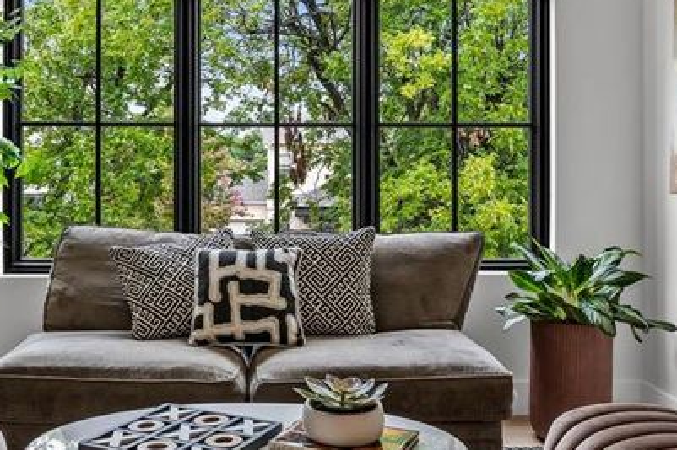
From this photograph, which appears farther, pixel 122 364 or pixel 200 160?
pixel 200 160

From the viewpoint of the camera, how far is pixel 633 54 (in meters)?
4.18

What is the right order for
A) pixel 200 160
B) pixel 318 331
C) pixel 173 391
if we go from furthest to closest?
1. pixel 200 160
2. pixel 318 331
3. pixel 173 391

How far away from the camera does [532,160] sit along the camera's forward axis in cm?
427

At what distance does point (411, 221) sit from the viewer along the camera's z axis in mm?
4232

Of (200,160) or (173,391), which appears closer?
(173,391)

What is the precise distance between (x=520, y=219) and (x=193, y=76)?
1640 millimetres

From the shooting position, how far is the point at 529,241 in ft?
13.7

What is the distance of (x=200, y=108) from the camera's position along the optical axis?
13.6ft

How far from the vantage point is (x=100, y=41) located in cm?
408

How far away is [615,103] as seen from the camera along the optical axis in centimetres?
419

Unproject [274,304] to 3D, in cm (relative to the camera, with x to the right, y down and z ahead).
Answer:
(-24, 29, 336)

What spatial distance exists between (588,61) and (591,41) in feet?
0.30

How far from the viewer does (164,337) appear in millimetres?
3398

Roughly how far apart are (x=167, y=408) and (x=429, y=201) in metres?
2.06

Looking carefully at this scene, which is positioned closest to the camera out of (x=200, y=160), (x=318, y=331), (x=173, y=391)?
(x=173, y=391)

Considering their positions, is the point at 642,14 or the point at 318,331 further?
the point at 642,14

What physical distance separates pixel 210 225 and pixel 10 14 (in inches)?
52.7

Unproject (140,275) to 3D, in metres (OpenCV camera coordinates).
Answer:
(-0.76, 0.19, 3.47)

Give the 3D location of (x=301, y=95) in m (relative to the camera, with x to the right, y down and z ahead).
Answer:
(-0.17, -0.60, 4.19)

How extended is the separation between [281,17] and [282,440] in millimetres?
2448

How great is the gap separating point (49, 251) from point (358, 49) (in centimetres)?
170

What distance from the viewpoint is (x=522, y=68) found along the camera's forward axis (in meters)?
4.25
